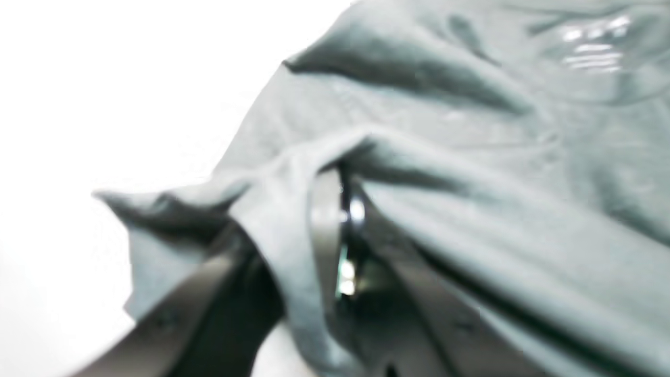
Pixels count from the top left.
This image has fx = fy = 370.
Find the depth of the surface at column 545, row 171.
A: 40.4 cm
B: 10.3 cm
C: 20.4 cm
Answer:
C
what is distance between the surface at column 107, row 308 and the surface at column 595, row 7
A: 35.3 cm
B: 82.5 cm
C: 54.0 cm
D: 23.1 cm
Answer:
A
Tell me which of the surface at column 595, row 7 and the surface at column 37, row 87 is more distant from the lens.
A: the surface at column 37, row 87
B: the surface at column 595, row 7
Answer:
A
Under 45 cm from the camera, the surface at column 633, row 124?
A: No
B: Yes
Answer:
B
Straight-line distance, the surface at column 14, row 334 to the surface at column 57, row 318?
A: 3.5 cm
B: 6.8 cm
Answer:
A
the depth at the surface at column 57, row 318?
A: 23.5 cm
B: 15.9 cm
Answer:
A
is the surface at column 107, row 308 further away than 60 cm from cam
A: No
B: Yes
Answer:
A
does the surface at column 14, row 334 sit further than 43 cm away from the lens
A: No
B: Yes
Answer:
A
